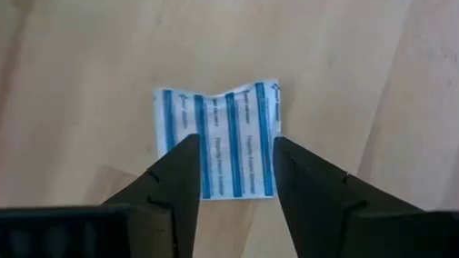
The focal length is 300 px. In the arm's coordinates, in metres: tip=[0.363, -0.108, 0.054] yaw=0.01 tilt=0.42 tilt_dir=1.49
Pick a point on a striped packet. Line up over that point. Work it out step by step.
Striped packet: pixel (233, 117)
Going straight down, the gripper lands at: (229, 140)
Error right in the image ~ 0.002 m
Error up in the image ~ 0.011 m
Image right, in the arm's axes = (cos(yaw), sin(yaw)) = (cos(0.01), sin(0.01)) = (1.000, 0.010)
Image up, in the arm's axes = (-sin(yaw), cos(yaw)) = (-0.010, 1.000)
Move = error right * image right + error up * image up = 0.002 * (1.000, 0.010) + 0.011 * (-0.010, 1.000) = (0.002, 0.011) m
New position = tip + move = (0.363, -0.108) + (0.002, 0.011) = (0.365, -0.097) m
Distance to move = sqrt(0.002**2 + 0.011**2) = 0.011 m
Already lined up (within 0.02 m)? 0.011 < 0.02, so yes
